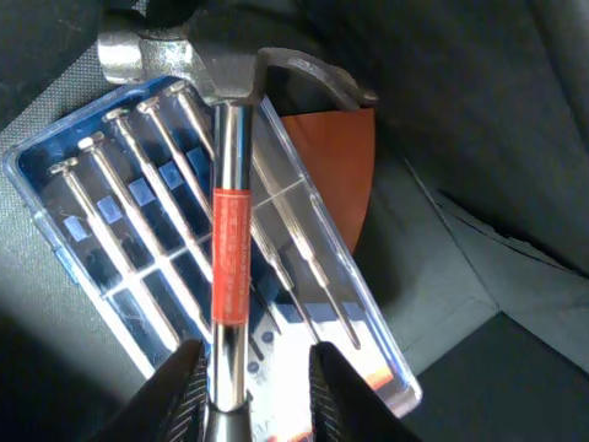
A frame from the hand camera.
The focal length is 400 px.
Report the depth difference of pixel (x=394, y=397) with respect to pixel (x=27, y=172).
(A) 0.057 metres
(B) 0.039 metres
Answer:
B
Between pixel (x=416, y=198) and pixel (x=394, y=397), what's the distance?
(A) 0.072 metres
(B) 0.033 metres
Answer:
A
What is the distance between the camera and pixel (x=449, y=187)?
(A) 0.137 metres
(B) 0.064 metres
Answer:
A
